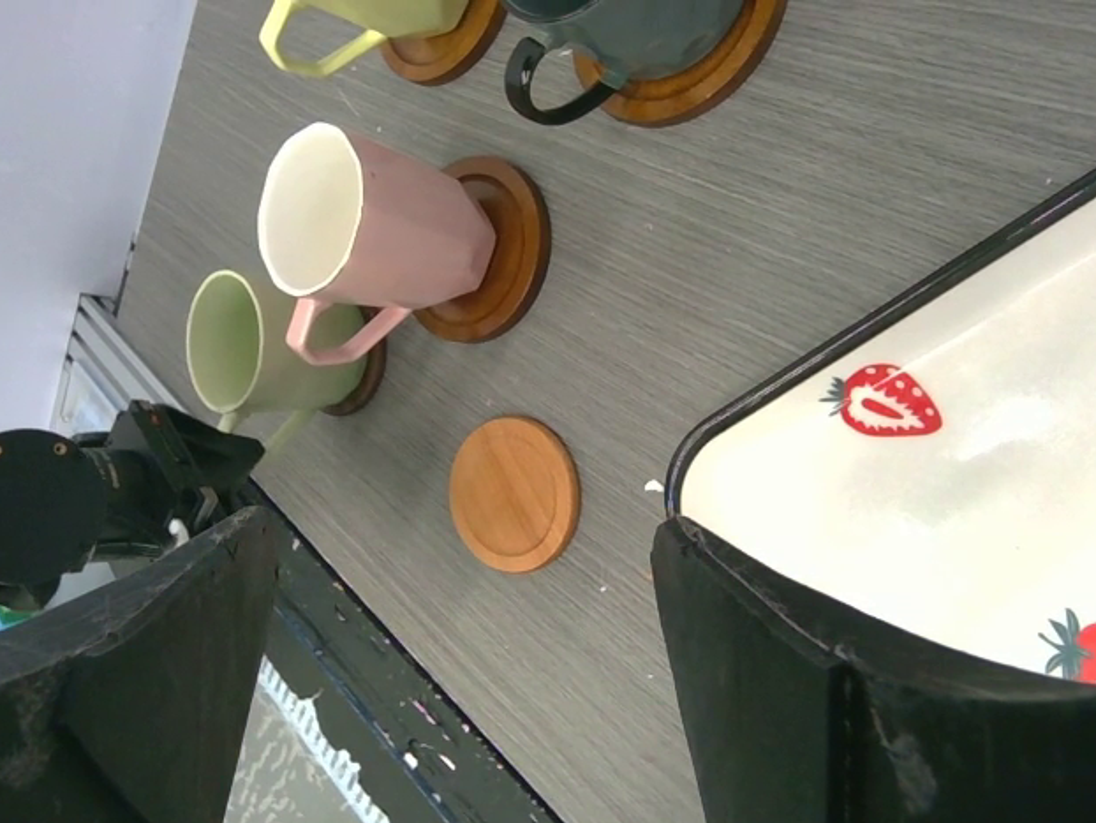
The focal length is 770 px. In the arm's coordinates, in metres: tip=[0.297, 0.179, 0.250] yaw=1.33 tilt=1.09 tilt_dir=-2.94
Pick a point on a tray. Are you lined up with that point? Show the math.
Tray: at (973, 471)
Going straight down, the gripper lands at: (811, 494)
Offset right in the picture: about 0.061 m
Offset up in the picture: about 0.010 m
Picture right, in the arm's axes = (cos(yaw), sin(yaw)) = (cos(1.33), sin(1.33)) = (0.238, 0.971)
Picture up, in the arm's axes = (-sin(yaw), cos(yaw)) = (-0.971, 0.238)
Move = offset right * picture right + offset up * picture up = 0.061 * (0.238, 0.971) + 0.010 * (-0.971, 0.238) = (0.005, 0.062) m
Target = tip + move = (0.297, 0.179) + (0.005, 0.062) = (0.302, 0.241) m
Length of the move = sqrt(0.005^2 + 0.062^2) = 0.062 m
Lined up (within 0.02 m)? 0.062 >= 0.02, so no
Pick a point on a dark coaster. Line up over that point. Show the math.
Dark coaster: at (480, 316)
Going straight down, the gripper lands at: (811, 494)
Offset right in the picture: about -0.180 m
Offset up in the picture: about 0.101 m
Picture right, in the arm's axes = (cos(yaw), sin(yaw)) = (cos(1.33), sin(1.33)) = (0.238, 0.971)
Picture up, in the arm's axes = (-sin(yaw), cos(yaw)) = (-0.971, 0.238)
Move = offset right * picture right + offset up * picture up = -0.180 * (0.238, 0.971) + 0.101 * (-0.971, 0.238) = (-0.141, -0.151) m
Target = tip + move = (0.297, 0.179) + (-0.141, -0.151) = (0.156, 0.028) m
Length of the move = sqrt((-0.141)^2 + (-0.151)^2) = 0.207 m
Lined up already (within 0.02 m)? 0.207 >= 0.02, so no
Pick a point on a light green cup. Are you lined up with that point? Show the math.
Light green cup: at (236, 395)
Going straight down, the gripper lands at: (811, 494)
Offset right in the picture: about -0.335 m
Offset up in the picture: about 0.059 m
Picture right, in the arm's axes = (cos(yaw), sin(yaw)) = (cos(1.33), sin(1.33)) = (0.238, 0.971)
Picture up, in the arm's axes = (-sin(yaw), cos(yaw)) = (-0.971, 0.238)
Move = offset right * picture right + offset up * picture up = -0.335 * (0.238, 0.971) + 0.059 * (-0.971, 0.238) = (-0.137, -0.311) m
Target = tip + move = (0.297, 0.179) + (-0.137, -0.311) = (0.160, -0.132) m
Length of the move = sqrt((-0.137)^2 + (-0.311)^2) = 0.340 m
Lined up (within 0.02 m)? 0.340 >= 0.02, so no
